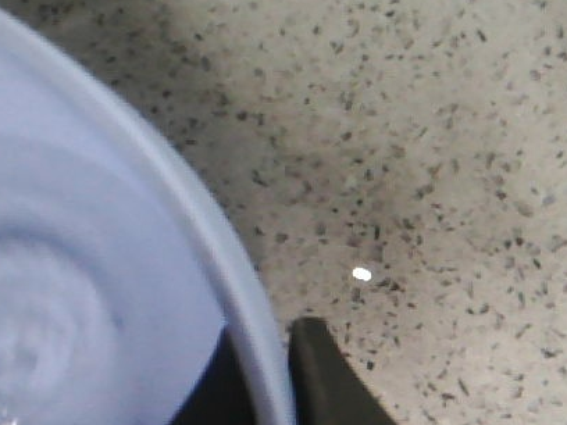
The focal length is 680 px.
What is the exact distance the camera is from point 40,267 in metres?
0.155

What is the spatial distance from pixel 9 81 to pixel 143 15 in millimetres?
36

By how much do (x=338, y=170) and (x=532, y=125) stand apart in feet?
0.141

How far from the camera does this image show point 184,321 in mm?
150

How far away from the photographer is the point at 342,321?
0.154 meters

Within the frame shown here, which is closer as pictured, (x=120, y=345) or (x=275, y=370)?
(x=275, y=370)

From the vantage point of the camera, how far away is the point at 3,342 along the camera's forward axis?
0.159m

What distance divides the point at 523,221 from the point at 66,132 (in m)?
0.099

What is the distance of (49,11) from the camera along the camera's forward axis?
0.159m

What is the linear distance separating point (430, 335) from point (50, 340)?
0.086 metres

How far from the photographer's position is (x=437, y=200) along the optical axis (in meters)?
0.151

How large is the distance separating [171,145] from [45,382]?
62mm

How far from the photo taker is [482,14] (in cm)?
14.9

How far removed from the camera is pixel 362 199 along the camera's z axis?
6.00 inches

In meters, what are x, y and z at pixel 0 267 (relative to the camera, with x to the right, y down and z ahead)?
(-0.064, 0.012, 0.156)

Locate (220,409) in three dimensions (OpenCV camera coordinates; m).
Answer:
(-0.008, 0.024, 0.086)

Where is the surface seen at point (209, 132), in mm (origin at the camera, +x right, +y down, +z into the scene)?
(-17, -18, 156)

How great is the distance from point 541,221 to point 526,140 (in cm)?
1.8

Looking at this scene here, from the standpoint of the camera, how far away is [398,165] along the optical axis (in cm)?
15.1

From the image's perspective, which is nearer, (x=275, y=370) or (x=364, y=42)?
(x=275, y=370)
